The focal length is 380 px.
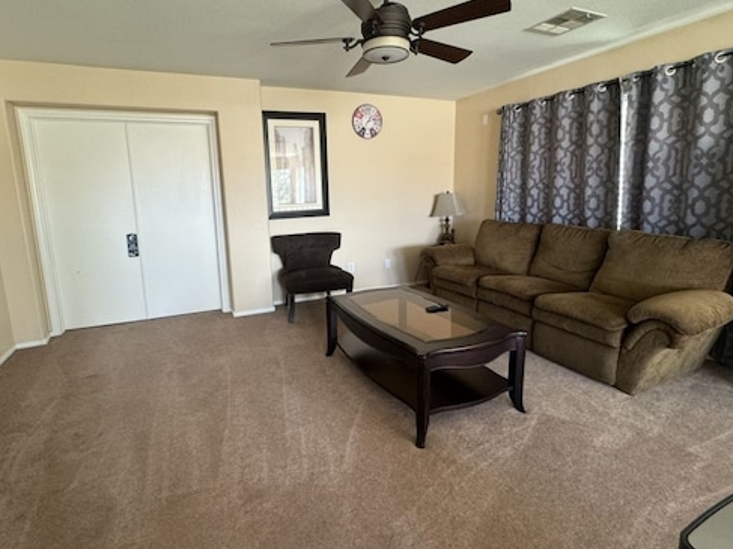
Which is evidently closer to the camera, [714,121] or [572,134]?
[714,121]

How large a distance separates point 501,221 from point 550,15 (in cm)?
197

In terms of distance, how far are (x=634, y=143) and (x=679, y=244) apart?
928 millimetres

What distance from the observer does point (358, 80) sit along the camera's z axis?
3822 millimetres

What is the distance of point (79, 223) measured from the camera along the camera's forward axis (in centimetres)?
336

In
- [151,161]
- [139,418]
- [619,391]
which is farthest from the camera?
[151,161]

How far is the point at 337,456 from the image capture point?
1.93 metres

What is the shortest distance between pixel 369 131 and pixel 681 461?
387 centimetres

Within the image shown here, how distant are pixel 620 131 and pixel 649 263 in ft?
3.70

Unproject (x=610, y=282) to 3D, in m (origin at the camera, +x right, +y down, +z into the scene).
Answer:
(1.80, 0.04, 3.03)

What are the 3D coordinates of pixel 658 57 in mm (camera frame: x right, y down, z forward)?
(2169, -1641, 2993)

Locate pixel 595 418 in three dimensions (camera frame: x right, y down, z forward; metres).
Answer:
(1.26, 0.80, 2.29)

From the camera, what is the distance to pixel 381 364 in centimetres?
260

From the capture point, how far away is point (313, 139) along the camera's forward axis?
4188 millimetres

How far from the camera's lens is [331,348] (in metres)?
3.02

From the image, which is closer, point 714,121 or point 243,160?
point 714,121

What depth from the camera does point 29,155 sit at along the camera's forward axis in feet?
10.1

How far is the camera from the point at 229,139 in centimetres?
355

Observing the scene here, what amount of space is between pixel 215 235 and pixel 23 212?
1.65m

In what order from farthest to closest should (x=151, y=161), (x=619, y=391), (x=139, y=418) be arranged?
(x=151, y=161) > (x=619, y=391) > (x=139, y=418)

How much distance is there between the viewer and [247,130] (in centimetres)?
361

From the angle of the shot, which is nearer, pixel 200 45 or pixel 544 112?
pixel 200 45

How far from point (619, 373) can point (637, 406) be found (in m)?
0.23
